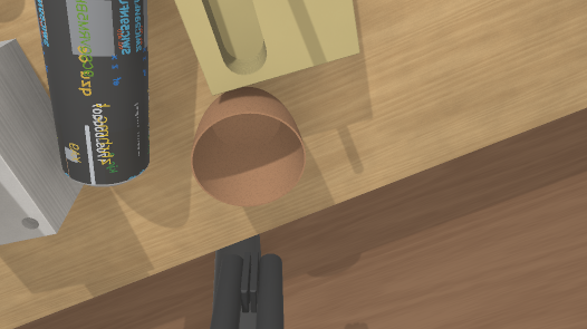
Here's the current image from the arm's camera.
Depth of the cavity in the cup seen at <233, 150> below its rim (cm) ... 5.4
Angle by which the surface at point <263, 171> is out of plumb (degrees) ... 9
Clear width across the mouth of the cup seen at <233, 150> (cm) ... 6.6
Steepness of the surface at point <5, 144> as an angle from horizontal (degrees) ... 90
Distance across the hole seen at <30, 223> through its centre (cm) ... 0.9
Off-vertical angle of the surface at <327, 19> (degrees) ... 90
